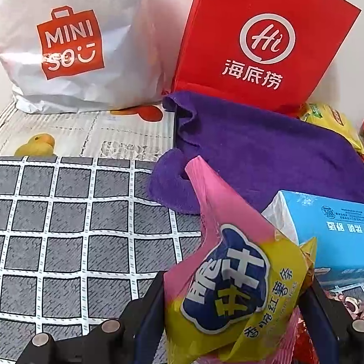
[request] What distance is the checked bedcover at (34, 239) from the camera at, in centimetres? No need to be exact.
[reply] approximately 20cm
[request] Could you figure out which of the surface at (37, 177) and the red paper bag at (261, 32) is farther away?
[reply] the red paper bag at (261, 32)
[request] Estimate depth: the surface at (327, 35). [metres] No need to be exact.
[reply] approximately 0.29m
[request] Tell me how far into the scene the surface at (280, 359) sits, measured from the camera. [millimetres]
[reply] approximately 87mm
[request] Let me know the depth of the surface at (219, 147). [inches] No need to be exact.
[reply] approximately 14in
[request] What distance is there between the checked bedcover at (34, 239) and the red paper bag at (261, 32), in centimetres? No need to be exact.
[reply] approximately 38cm
